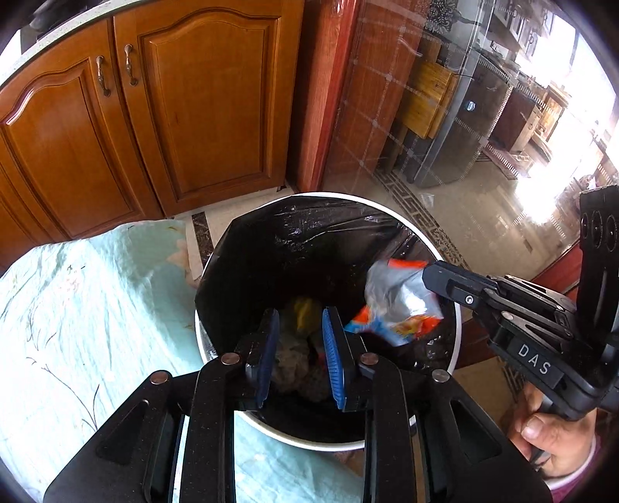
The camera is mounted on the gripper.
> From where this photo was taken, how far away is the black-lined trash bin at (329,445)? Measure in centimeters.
10 cm
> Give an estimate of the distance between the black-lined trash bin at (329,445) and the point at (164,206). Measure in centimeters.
79 cm
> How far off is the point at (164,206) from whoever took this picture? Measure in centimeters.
69 cm
